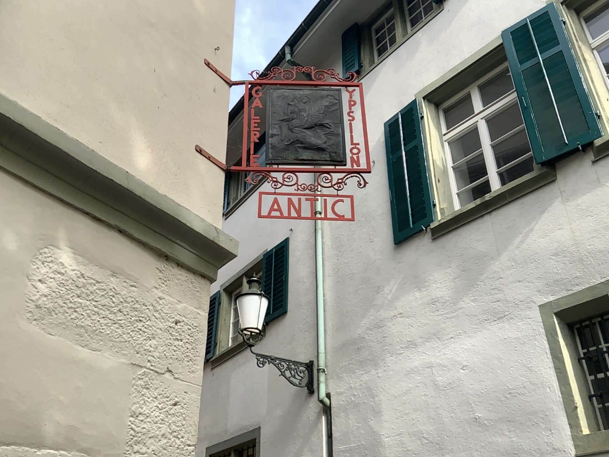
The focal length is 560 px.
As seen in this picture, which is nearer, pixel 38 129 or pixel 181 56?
pixel 38 129

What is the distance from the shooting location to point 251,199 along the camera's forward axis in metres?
2.58

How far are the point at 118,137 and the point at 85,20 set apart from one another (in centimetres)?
50

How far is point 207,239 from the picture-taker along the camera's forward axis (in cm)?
230

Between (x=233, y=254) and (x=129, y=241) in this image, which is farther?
(x=233, y=254)

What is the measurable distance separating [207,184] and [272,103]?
64 cm

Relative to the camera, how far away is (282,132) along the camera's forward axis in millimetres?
2771

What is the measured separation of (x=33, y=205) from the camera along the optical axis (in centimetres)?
172

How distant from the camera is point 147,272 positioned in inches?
80.8

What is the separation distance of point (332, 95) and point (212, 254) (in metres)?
1.14

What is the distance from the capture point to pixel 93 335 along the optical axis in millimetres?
1774

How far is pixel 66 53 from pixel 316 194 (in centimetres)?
119

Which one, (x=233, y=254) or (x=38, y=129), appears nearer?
(x=38, y=129)

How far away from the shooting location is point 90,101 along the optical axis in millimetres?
2083

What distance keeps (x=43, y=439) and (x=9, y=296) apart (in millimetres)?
409

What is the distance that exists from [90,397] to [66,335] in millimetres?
203

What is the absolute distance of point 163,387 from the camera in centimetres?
195

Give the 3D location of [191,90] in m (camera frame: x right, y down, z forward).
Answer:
(-0.54, -0.66, 2.66)

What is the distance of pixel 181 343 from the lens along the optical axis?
209cm

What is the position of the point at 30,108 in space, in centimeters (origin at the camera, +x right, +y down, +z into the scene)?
(-91, -40, 184)

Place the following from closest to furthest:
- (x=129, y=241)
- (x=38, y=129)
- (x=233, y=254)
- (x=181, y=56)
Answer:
(x=38, y=129)
(x=129, y=241)
(x=233, y=254)
(x=181, y=56)

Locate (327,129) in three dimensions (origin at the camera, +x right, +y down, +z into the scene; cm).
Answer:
(11, -49, 279)

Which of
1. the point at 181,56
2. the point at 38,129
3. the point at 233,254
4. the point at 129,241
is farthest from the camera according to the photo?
the point at 181,56
